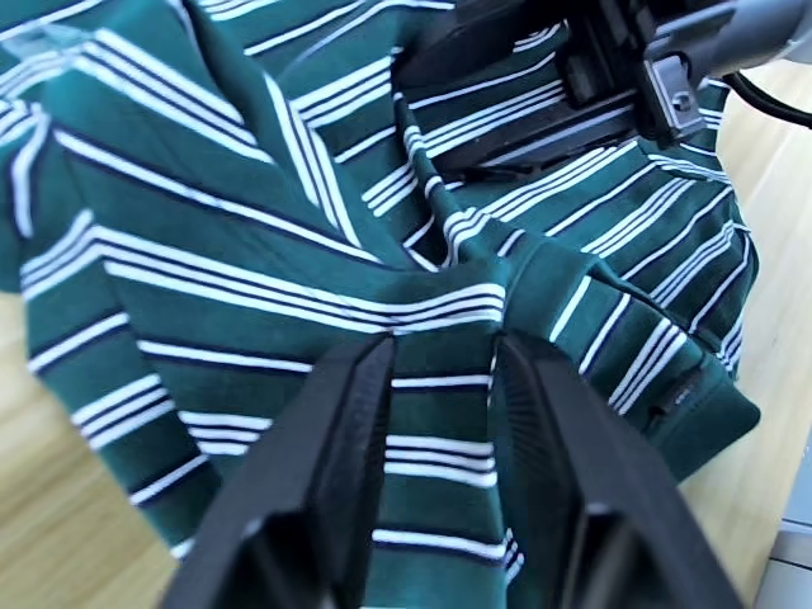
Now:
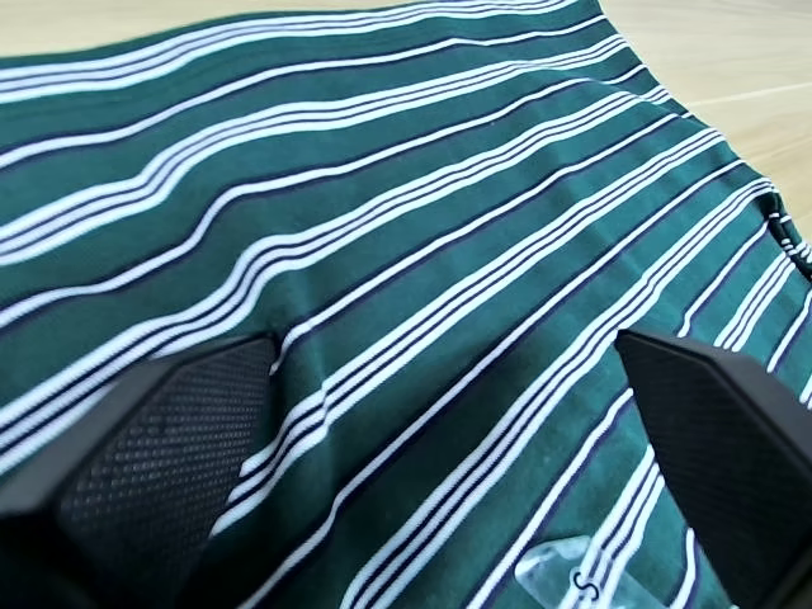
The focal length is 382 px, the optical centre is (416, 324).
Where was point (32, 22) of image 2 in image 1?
out of view
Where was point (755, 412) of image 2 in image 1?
on the gripper
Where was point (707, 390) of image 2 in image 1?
on the gripper
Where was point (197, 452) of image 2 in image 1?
on the gripper
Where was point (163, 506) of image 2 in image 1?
on the gripper
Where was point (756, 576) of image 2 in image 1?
on the gripper
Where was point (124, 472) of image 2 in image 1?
on the gripper
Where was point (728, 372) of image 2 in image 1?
on the gripper
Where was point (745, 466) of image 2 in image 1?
on the gripper
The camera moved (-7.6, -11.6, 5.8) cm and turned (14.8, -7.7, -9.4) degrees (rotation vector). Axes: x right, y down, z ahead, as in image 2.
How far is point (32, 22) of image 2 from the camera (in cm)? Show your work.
Same point in image 1: out of view, so can't triangulate
Depth by eye ~ 12.1 cm
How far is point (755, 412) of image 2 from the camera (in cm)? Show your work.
Same point in image 1: it moves with the camera, so can't triangulate
Depth by eye ~ 5.7 cm
